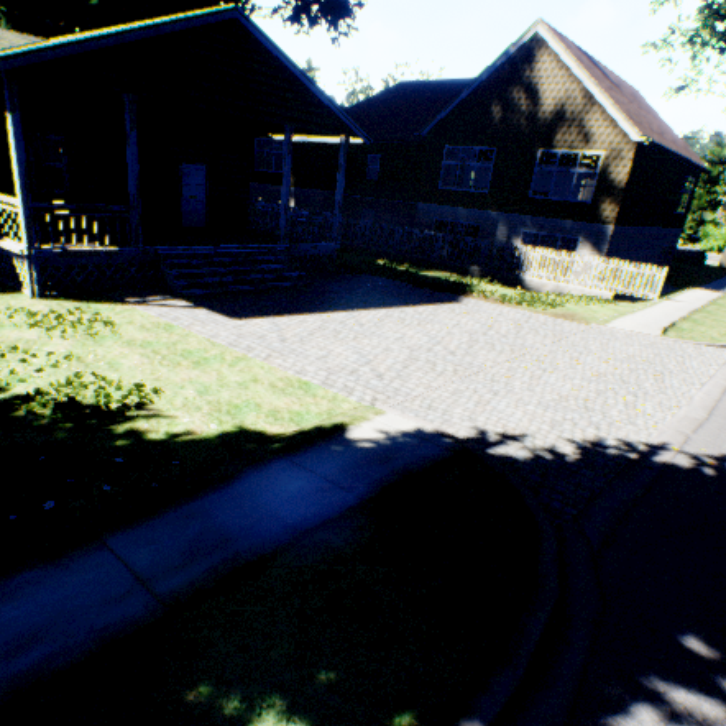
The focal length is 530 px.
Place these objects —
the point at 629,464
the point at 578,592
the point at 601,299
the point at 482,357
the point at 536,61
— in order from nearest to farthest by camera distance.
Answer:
the point at 578,592, the point at 629,464, the point at 482,357, the point at 601,299, the point at 536,61

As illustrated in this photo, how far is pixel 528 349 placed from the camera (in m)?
12.2

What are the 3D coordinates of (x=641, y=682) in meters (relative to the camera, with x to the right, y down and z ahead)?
(1.99, 2.30, 3.69)

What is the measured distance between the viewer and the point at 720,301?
22447 millimetres

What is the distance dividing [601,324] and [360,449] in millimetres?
11519

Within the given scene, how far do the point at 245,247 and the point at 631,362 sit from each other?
35.2 feet

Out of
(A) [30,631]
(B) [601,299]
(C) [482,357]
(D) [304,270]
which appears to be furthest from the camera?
(B) [601,299]

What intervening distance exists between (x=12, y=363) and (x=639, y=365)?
11962 mm

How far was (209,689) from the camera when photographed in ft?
10.1

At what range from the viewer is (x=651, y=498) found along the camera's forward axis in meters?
6.22

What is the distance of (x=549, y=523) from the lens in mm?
5323

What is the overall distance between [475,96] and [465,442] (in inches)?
967

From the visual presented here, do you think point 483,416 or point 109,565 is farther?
point 483,416

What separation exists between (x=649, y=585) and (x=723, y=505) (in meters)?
2.32

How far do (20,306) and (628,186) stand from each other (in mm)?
23521

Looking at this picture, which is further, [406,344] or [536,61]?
[536,61]

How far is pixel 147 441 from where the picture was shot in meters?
6.19

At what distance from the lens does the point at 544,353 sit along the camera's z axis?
1193 cm

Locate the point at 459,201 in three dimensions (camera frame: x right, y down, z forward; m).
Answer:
(4.91, -8.25, 28.19)

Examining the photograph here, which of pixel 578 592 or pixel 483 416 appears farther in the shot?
pixel 483 416

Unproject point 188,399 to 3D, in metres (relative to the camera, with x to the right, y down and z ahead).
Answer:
(-2.54, 0.56, 7.47)

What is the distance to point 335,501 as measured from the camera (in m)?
5.23

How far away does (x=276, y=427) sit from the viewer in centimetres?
692
